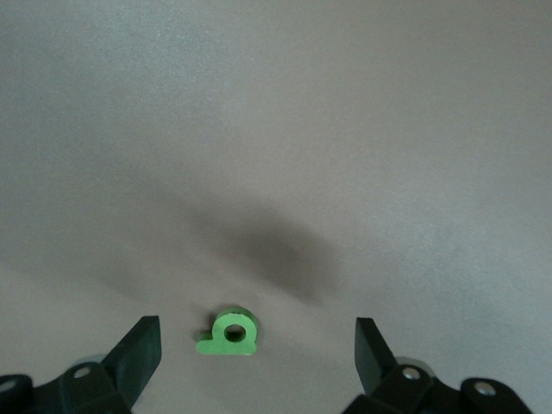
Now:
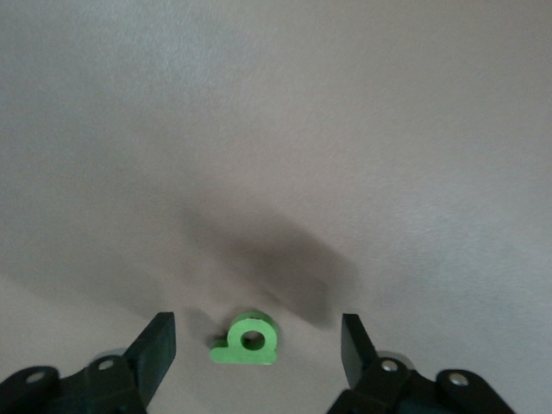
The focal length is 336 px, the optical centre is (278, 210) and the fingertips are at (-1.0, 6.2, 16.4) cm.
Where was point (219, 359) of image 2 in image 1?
[205, 350]
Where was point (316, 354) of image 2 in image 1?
[292, 346]
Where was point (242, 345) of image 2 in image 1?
[226, 338]
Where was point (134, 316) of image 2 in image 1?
[127, 305]
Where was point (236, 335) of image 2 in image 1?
[220, 329]
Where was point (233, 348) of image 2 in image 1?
[217, 340]
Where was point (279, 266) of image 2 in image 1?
[267, 257]
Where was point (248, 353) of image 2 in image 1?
[231, 345]
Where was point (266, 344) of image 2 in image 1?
[247, 337]
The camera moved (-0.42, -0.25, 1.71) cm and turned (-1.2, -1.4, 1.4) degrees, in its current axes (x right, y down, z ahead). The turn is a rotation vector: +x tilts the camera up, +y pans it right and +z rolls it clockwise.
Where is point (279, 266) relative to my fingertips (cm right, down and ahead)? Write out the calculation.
In image 1: (267, 257)
Lens distortion: small, but the parallax is too slight for a reliable depth
Estimated depth ≈ 15.9 cm
Right of the camera = (x - centre x) · depth / focal length = (279 - 278) · 15.9 / 336 = 0.0 cm
Down from the camera = (y - centre y) · depth / focal length = (266 - 210) · 15.9 / 336 = 2.6 cm
Offset = (right, down, depth) - fingertips = (0.0, 2.6, 15.9) - (-1.0, 6.2, 16.4) = (1.0, -3.6, -0.5) cm
Between the fingers? no
